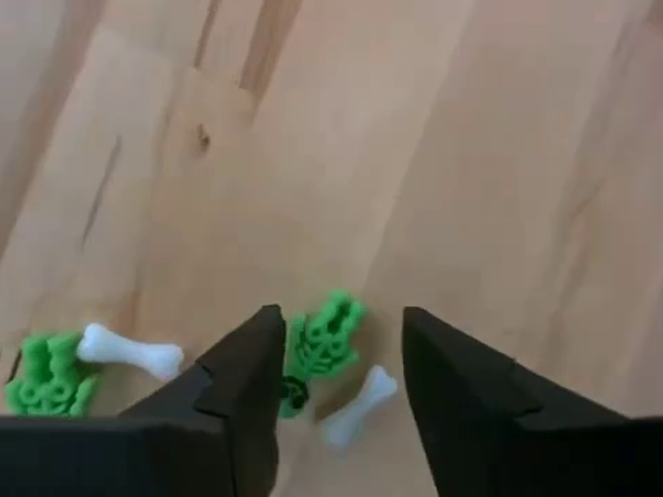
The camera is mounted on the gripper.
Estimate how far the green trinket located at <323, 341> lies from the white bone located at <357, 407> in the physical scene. Somewhere around 2.6 centimeters.
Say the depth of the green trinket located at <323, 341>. It's roughly 10.9 centimeters from the lens.
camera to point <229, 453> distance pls It's about 5.6 centimeters away.
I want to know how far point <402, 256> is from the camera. 12.5 centimeters, roughly.
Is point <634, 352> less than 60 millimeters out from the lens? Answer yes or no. no
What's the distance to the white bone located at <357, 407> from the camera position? Its depth is about 12.2 centimeters.
